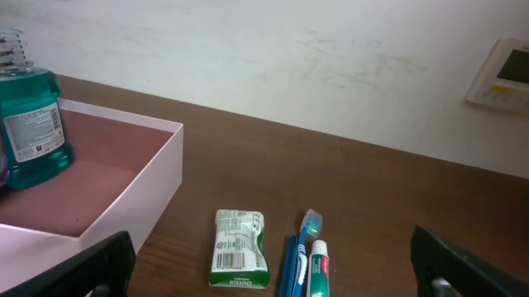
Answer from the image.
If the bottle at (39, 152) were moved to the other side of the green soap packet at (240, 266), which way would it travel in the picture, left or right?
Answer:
right
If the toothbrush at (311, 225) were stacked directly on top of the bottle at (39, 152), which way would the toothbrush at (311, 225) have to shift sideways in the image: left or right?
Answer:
left
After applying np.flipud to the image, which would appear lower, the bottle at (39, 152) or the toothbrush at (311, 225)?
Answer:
the bottle
